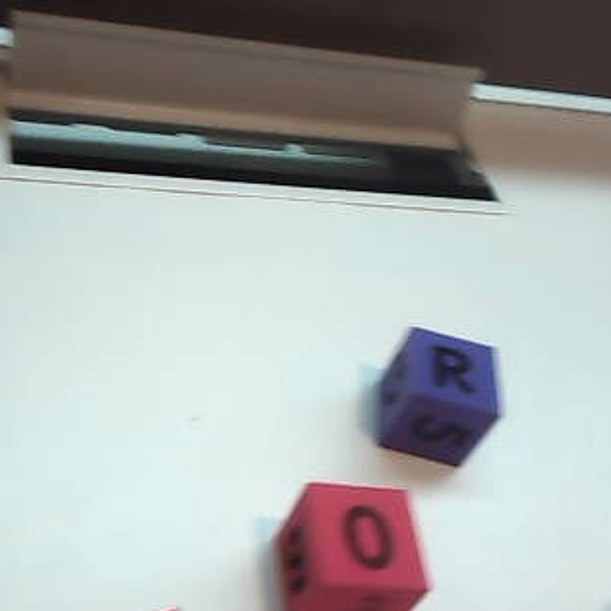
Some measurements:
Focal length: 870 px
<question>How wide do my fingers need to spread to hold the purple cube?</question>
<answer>approx. 2.7 in</answer>
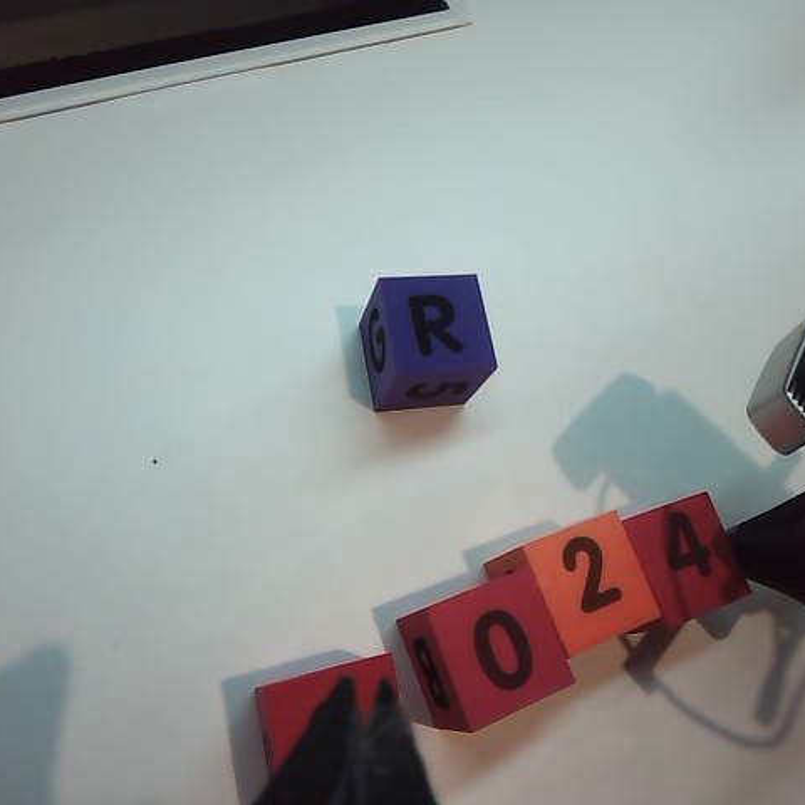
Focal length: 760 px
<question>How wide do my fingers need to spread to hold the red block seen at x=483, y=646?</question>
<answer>approx. 2.5 in</answer>
